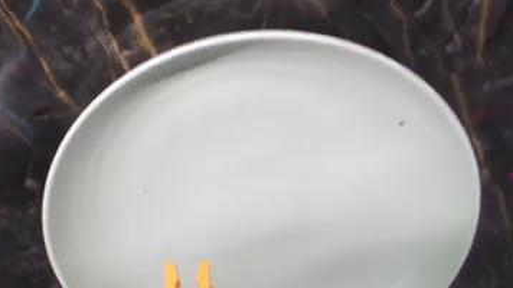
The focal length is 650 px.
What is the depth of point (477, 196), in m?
0.287
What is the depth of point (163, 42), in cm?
27.9
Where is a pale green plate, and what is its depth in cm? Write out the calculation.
Position in the image: (311, 166)
Edge pixels: (51, 166), (477, 220)
Size in the image = √((477 - 51)² + (220 - 166)²) = 429 px
True size ≈ 19.1 cm
Depth = focal length · true size / size in the image = 650 · 19.1 / 429 = 28.9 cm
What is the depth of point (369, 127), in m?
0.296
